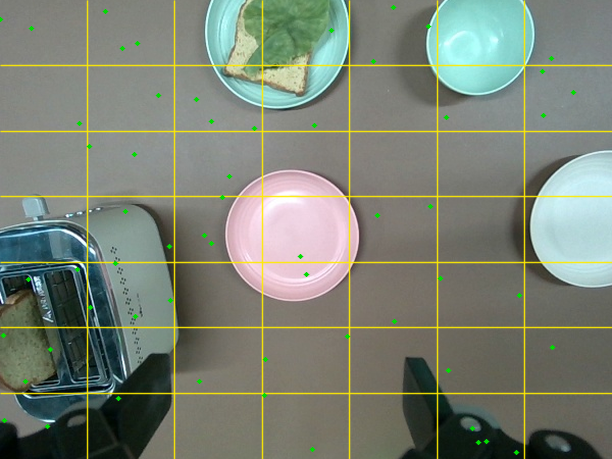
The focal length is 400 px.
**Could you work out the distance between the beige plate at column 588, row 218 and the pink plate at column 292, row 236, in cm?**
43.3

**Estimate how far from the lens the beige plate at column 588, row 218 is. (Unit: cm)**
56.0

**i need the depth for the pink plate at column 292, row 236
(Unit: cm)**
60.5

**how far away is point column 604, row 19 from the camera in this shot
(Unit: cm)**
52.8

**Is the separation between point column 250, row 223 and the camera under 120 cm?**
yes

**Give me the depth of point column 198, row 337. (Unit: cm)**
64.6

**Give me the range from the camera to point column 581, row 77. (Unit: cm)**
54.2

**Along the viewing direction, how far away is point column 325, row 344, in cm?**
63.4

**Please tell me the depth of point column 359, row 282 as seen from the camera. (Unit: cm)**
61.4

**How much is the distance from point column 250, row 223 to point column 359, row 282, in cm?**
19.0

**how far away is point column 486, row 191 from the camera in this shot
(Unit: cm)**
57.7

